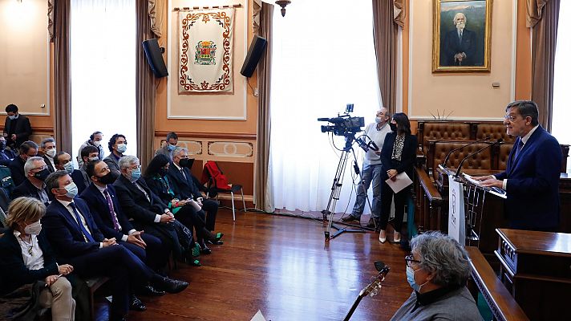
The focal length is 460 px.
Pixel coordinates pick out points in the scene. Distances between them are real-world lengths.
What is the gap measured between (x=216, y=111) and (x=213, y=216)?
8.09 ft

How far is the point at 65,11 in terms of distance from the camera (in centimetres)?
779

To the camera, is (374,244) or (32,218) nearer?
(32,218)

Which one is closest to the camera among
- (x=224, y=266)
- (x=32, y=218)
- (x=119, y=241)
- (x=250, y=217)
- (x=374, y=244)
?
(x=32, y=218)

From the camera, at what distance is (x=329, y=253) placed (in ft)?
16.3

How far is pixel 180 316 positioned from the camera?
3.38m

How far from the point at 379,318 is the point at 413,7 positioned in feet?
15.0

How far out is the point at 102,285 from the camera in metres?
3.18

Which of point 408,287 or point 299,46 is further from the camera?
point 299,46

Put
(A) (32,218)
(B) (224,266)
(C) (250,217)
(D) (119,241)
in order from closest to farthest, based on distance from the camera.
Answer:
(A) (32,218) → (D) (119,241) → (B) (224,266) → (C) (250,217)

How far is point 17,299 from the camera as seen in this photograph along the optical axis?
258cm

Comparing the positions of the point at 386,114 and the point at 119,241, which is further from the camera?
the point at 386,114

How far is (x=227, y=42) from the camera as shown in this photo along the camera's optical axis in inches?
281

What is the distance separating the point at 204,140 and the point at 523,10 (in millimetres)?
4914

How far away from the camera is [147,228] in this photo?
4.12 m

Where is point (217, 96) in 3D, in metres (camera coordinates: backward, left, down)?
(-7.29, 1.07, -1.01)

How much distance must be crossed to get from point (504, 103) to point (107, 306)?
214 inches

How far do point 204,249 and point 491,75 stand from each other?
443cm

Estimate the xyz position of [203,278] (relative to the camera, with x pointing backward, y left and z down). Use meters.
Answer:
(-4.17, 0.74, 1.06)

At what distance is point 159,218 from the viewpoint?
13.6 ft

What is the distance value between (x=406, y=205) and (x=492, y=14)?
2.81m

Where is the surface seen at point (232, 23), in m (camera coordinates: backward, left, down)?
(-7.09, 0.82, -2.11)

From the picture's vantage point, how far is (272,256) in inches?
190
